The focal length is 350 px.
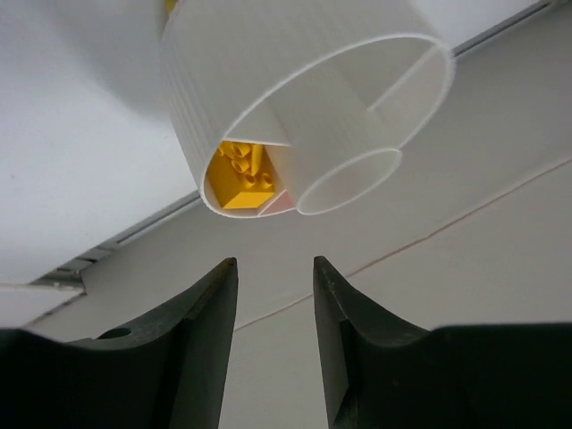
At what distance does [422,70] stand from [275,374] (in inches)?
13.68

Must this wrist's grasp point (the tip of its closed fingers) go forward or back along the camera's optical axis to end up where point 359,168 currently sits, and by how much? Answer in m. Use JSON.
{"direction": "forward", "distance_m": 0.060}

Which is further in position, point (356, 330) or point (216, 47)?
point (216, 47)

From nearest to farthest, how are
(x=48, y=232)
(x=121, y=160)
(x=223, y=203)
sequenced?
(x=223, y=203) → (x=121, y=160) → (x=48, y=232)

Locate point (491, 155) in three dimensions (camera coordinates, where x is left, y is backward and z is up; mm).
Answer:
(-233, -402, 70)

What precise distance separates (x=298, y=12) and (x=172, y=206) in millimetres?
320

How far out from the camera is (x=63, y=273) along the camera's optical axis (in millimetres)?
442

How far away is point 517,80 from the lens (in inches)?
16.11

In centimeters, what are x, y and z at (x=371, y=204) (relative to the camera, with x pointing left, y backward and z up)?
(-9.9, -42.1, 1.5)

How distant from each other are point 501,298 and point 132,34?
1.326ft

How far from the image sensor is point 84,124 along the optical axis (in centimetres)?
22.8

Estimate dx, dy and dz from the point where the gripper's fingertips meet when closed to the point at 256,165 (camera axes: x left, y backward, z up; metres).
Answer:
(0.013, -0.055, 0.049)

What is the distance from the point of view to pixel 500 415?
29 millimetres

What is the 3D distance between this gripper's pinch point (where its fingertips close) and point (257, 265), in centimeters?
28.7

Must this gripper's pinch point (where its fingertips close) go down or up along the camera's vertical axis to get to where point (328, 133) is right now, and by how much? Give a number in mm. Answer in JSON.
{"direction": "up", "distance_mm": 59}

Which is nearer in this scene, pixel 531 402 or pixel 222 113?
pixel 531 402

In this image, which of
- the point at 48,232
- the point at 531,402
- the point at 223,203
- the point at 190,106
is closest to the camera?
the point at 531,402

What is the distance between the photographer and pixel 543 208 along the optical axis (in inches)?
14.95

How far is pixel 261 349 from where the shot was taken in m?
0.41

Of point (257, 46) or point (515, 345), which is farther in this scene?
point (257, 46)

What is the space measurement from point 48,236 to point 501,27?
51.4cm

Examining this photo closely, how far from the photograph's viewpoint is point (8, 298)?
385mm

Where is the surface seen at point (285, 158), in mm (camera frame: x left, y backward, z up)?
(1, -179, 30)

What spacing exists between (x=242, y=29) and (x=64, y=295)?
44.5 centimetres

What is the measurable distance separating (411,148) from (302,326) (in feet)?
0.81

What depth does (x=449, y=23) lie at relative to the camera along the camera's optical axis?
30.7 cm

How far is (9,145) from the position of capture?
0.709 feet
